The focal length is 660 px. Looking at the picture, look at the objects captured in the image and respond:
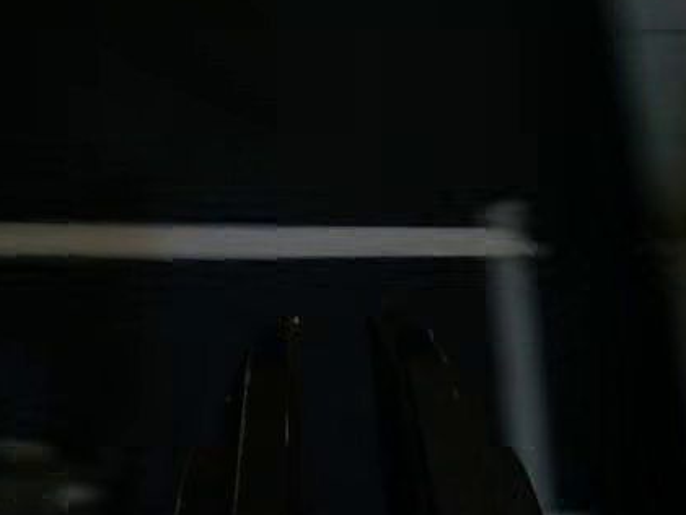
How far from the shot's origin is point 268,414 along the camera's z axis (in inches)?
3.14

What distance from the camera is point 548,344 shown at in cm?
63.6

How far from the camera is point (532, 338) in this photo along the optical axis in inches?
24.93

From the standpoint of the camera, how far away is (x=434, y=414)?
0.264ft

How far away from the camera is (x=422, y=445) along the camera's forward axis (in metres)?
0.076

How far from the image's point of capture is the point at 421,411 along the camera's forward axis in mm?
81
